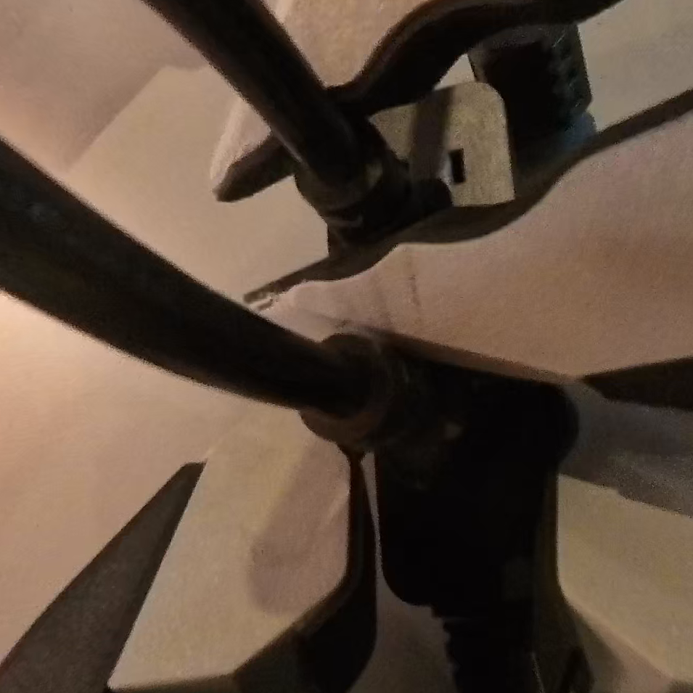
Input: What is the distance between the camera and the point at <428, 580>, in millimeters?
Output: 112 millimeters
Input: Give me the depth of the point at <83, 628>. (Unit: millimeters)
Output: 73 millimeters
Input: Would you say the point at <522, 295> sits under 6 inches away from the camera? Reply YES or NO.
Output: YES
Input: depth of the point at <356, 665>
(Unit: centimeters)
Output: 7.5 centimeters
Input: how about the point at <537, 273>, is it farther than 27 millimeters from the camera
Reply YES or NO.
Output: YES
